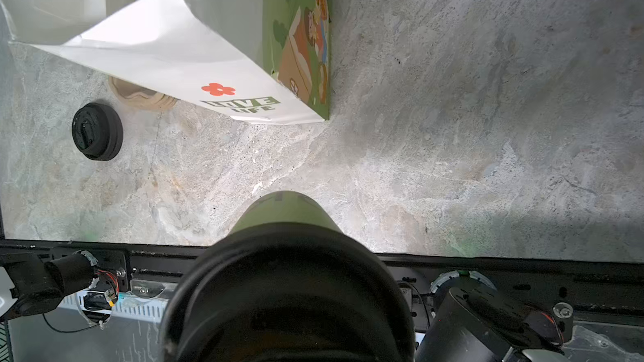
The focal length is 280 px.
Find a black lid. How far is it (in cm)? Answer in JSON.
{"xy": [97, 130], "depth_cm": 44.4}
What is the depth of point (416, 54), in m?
0.314
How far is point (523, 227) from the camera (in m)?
0.298
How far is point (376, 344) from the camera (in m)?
0.073
